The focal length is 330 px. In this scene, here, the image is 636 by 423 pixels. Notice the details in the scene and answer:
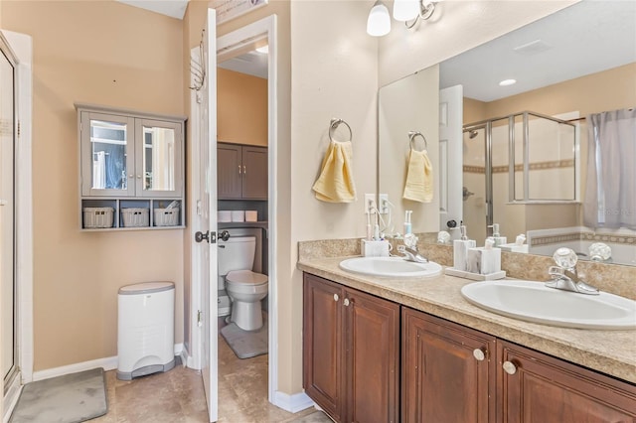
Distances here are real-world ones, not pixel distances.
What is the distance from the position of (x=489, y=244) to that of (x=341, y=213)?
2.78 feet

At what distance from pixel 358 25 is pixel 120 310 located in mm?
2401

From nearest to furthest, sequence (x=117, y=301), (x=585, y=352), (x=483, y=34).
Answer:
1. (x=585, y=352)
2. (x=483, y=34)
3. (x=117, y=301)

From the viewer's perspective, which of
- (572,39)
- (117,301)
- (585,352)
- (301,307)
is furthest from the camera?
(117,301)

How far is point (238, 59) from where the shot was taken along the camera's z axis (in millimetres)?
2943

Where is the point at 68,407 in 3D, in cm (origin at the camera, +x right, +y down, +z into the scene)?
(-140, 110, 184)

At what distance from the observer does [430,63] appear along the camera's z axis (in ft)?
5.90

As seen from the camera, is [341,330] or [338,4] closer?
[341,330]

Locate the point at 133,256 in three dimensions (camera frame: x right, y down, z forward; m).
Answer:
(-1.36, 0.33, 2.43)

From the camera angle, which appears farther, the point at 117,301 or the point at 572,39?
the point at 117,301

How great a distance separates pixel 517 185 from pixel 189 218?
209 centimetres

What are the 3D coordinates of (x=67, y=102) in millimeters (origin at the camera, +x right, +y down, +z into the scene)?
(-1674, -726, 2197)

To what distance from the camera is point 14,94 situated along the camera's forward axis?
2.02m

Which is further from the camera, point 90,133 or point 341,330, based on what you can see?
point 90,133

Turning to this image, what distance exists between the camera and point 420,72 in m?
1.86

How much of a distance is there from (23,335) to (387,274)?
2.30m

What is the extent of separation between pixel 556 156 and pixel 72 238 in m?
2.81

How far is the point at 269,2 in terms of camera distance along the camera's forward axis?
1.90 m

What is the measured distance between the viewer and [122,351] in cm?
219

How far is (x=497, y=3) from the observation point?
1.49 meters

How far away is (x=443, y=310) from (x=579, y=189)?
0.73m

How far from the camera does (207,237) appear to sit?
1750 millimetres

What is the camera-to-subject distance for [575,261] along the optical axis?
114 cm
